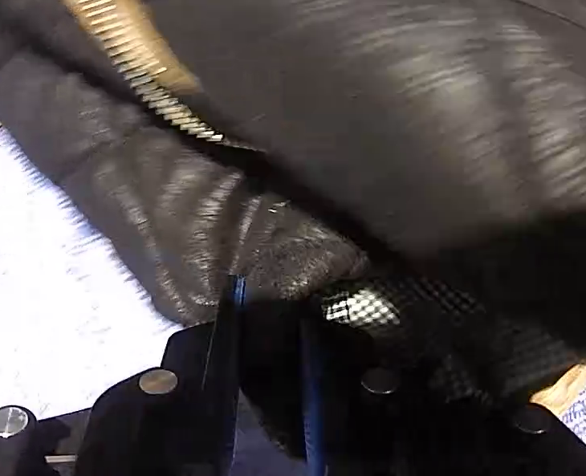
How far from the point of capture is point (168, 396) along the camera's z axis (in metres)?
0.08

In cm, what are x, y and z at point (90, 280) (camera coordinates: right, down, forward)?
(-7.5, 1.8, 17.3)

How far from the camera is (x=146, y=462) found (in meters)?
0.07

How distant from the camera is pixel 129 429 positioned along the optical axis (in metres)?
0.07

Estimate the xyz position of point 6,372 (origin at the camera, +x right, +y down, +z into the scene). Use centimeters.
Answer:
(-11.5, 5.9, 17.3)

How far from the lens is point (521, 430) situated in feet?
0.23

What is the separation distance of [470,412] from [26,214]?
0.599 ft

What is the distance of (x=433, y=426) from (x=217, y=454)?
3.3 cm

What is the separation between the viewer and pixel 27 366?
0.17 metres

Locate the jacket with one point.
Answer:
(352,5)

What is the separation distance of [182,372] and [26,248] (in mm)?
131

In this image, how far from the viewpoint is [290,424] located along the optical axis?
10.9 cm

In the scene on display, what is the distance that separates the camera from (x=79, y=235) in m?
0.18

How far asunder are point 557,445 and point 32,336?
0.588ft

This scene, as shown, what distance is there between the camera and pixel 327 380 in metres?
0.08
